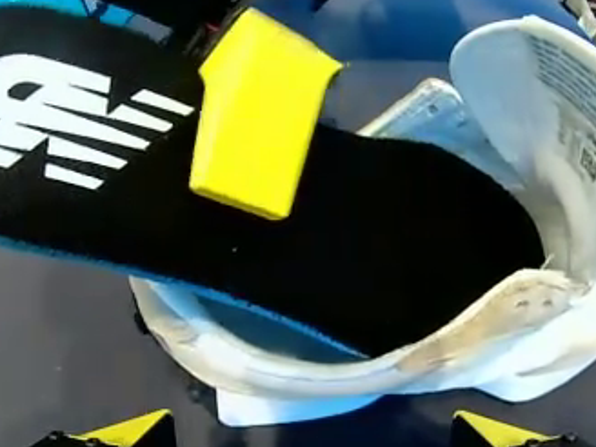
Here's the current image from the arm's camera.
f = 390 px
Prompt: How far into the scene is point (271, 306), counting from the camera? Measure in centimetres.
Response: about 7.6 centimetres

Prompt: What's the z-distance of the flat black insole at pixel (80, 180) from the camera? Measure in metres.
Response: about 0.058 metres

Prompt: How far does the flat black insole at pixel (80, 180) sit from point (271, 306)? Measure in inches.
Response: about 1.7 inches

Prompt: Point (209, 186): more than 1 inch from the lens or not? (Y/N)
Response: Y

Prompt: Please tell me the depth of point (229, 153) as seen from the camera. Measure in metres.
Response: about 0.068 metres

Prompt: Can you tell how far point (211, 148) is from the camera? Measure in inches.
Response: about 2.6 inches

